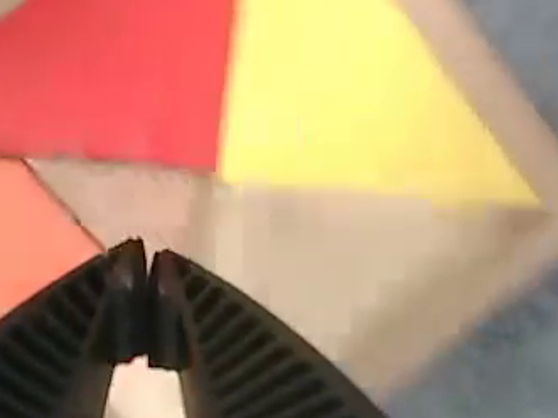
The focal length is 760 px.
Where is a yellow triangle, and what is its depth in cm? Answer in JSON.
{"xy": [341, 95], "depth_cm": 15.0}
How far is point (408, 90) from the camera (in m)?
0.152
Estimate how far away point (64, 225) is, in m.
0.148
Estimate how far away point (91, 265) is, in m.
0.117
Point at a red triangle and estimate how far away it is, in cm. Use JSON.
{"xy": [105, 68], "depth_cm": 14.4}
